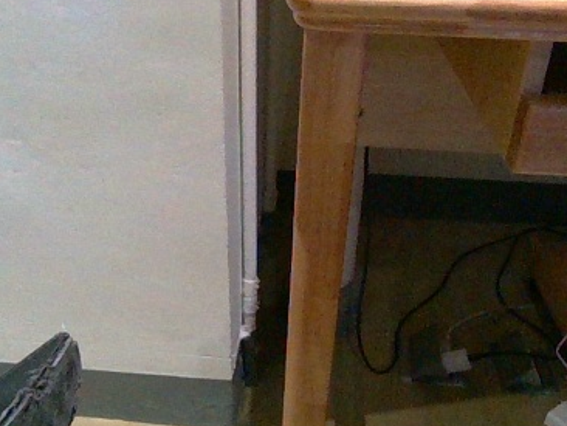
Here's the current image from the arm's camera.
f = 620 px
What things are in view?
Wooden desk, black cables, white wall, pipe, floor
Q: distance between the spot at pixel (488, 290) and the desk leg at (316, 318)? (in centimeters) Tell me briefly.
Best guess: 94.8 centimeters.
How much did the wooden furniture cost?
Can't tell from the photo.
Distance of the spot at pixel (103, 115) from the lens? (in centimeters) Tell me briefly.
Depth: 71.7 centimeters.
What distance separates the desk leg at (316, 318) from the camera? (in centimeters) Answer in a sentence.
It's roughly 48.2 centimeters from the lens.
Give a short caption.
Cables on the floor under a wooden desk
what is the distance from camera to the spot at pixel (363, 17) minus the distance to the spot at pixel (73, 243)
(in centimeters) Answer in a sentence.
I'd say -46.0 centimeters.
